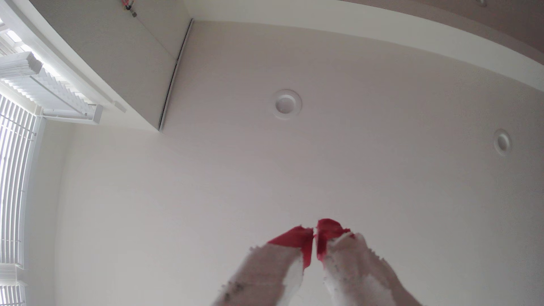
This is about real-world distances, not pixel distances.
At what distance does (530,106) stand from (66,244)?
5.323 feet

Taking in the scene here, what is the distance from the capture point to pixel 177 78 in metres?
0.962

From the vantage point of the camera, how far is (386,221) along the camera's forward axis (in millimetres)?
838

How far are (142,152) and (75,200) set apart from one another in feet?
1.003

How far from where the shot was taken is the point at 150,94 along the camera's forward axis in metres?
0.808

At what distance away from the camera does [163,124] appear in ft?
3.077

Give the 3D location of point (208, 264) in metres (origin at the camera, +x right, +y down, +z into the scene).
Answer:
(-0.198, 0.268, 0.848)

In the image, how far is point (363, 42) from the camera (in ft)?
3.112

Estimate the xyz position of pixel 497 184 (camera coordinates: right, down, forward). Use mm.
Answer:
(615, 72, 836)

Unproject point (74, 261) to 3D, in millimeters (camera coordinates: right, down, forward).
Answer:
(-686, 329, 882)

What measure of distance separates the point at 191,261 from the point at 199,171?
241 millimetres

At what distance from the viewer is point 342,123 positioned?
2.950 feet

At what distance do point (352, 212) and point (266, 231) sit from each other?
218 millimetres

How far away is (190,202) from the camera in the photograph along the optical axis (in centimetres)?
88.6

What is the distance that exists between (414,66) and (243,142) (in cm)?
53.5

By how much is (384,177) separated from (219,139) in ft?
1.441

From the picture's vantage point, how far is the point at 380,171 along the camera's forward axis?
0.867 metres

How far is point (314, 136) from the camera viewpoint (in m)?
0.897
